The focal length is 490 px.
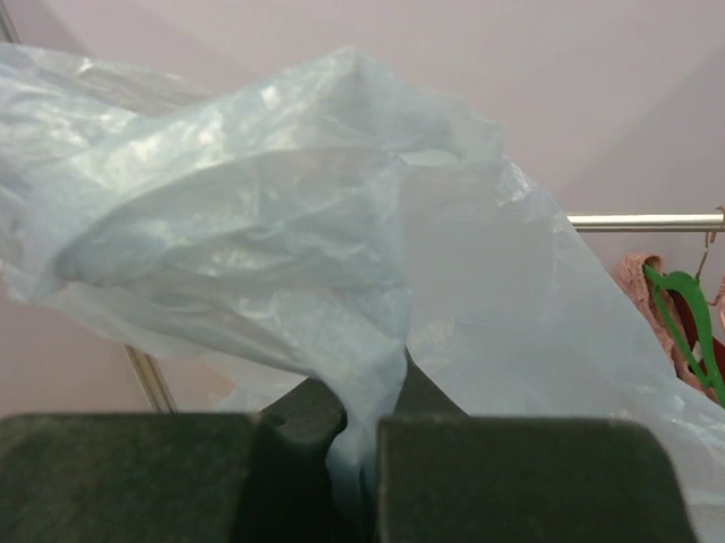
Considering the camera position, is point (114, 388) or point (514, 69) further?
point (114, 388)

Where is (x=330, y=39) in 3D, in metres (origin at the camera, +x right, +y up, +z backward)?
(-0.040, 0.299, -0.626)

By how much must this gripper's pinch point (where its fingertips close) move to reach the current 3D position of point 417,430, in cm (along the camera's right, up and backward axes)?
(-0.1, 0.8, 11.6)

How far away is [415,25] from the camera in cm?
59.2

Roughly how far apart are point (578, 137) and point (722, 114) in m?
0.165

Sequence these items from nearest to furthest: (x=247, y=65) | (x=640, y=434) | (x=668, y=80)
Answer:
(x=640, y=434) < (x=668, y=80) < (x=247, y=65)

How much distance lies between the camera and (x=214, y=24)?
65.4cm

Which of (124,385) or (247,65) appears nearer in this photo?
(247,65)

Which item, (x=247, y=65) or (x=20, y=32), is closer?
(x=247, y=65)

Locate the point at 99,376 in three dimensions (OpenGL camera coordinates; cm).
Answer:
(-48.0, -19.2, -92.5)

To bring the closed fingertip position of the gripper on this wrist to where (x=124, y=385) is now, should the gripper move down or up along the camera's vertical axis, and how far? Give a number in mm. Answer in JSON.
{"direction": "down", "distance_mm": 203}

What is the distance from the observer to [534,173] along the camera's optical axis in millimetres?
646

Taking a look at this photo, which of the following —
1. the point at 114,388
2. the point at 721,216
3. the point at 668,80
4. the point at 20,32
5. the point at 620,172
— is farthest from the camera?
the point at 114,388

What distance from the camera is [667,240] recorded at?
63.2 cm

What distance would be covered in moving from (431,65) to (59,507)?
65.1cm

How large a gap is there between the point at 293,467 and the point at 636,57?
0.657 m

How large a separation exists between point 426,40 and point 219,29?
278 millimetres

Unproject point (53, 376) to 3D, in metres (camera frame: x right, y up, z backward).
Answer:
(-0.508, -0.173, -0.840)

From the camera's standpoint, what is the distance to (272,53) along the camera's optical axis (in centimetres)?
65.5

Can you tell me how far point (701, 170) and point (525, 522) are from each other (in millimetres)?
714

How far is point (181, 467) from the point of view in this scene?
0.032 meters

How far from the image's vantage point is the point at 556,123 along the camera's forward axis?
1.990 feet

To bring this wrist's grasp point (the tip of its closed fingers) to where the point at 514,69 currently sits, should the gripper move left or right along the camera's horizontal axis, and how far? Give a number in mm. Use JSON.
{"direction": "right", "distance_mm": 184}

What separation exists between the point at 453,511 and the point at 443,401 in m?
0.058

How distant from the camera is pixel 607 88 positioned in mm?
571

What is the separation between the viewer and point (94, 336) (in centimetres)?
91.6

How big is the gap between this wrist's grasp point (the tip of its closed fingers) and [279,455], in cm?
10.8
